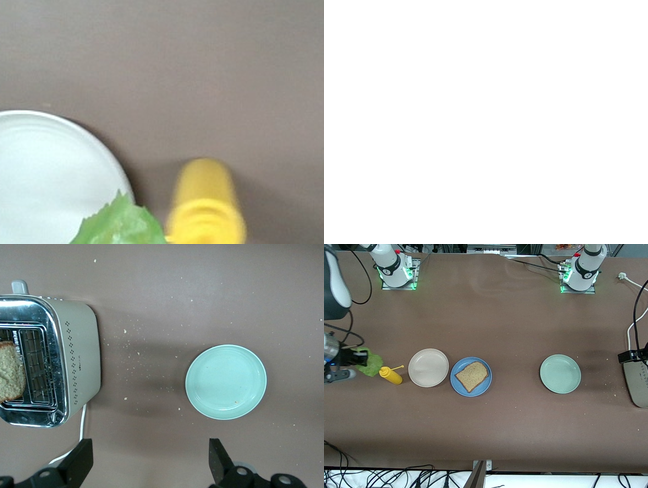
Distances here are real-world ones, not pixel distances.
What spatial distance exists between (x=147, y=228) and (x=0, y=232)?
327mm

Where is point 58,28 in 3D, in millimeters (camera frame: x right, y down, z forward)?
(-92, -82, 437)

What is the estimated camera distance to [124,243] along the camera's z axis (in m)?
0.175

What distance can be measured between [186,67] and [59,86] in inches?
4.64

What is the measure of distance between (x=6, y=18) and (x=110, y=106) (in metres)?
0.120

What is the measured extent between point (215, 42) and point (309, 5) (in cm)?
8.6

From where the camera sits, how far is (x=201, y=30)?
424 millimetres

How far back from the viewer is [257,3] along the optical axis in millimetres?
416

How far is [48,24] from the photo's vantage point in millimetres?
437

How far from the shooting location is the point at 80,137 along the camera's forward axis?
1.406ft

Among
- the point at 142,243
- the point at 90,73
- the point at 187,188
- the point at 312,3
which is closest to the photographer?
the point at 142,243

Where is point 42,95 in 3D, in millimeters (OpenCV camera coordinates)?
(-110, -24, 446)

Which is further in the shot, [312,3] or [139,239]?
[312,3]

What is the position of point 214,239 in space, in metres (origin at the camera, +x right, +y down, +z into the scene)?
(0.033, 0.073, 0.288)

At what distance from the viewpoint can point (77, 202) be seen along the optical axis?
1.473ft

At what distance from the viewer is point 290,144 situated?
42.6cm

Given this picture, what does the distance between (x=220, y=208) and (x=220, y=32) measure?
18.2cm

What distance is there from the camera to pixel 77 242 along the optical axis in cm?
20.3

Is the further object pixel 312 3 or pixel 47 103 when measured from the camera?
pixel 47 103

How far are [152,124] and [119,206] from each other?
243 millimetres

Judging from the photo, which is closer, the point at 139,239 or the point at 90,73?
the point at 139,239

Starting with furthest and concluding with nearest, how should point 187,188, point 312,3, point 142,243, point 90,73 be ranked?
point 90,73 > point 312,3 > point 187,188 > point 142,243

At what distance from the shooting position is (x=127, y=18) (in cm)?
42.9
